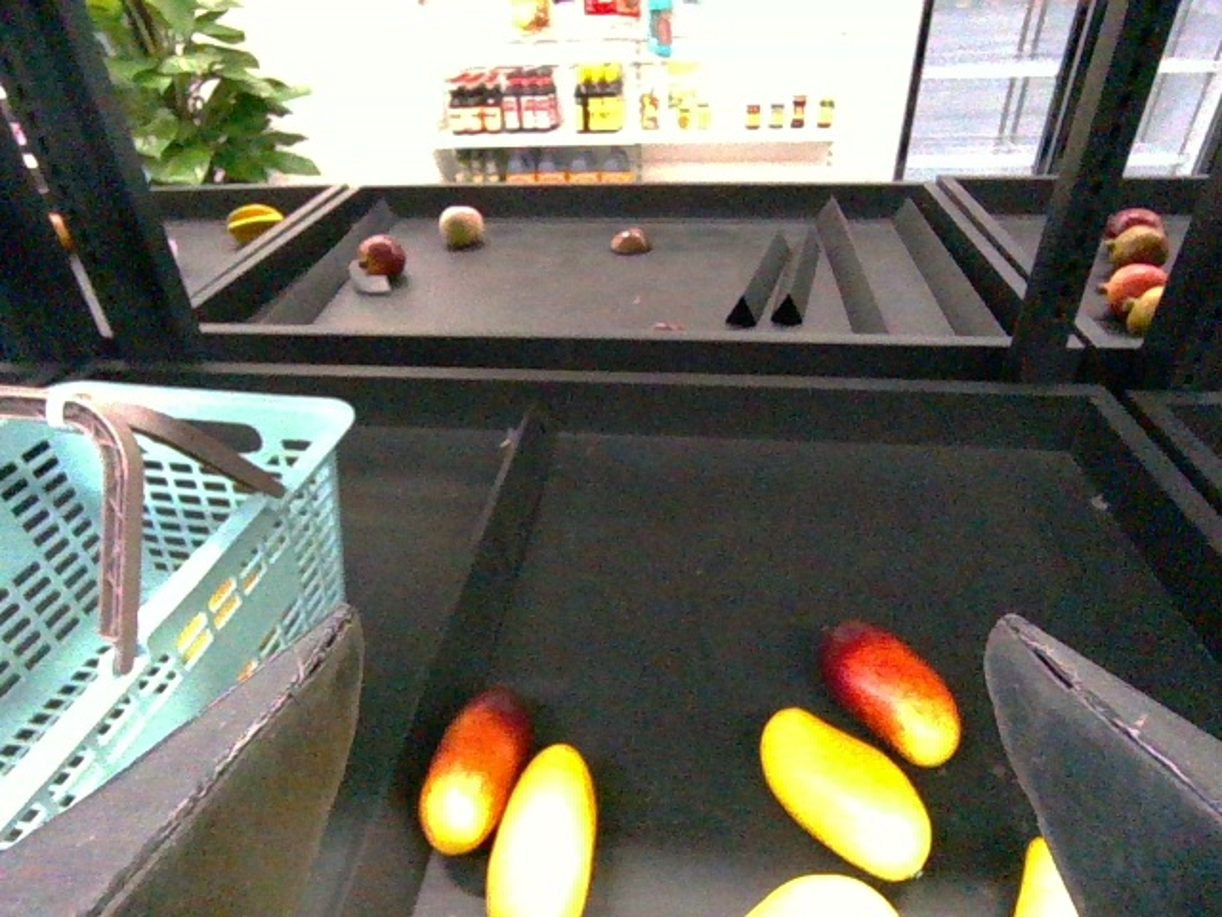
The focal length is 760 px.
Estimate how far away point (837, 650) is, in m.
0.560
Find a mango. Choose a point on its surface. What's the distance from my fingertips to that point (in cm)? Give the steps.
Where the fingertips would meet: pixel (671, 638), depth ≈ 10.0 cm
Mango: pixel (833, 782), depth ≈ 46.6 cm
Ahead = object depth − fingertip depth = 46.6 − 10.0 = 36.6 cm
Right of the fingertips ≈ 12.9 cm
Down from the fingertips ≈ 17.1 cm
Straight-line distance = √(ahead² + right² + down²) = √(36.6² + 12.9² + 17.1²) = 42.4 cm
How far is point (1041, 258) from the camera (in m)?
0.805
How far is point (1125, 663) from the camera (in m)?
0.599
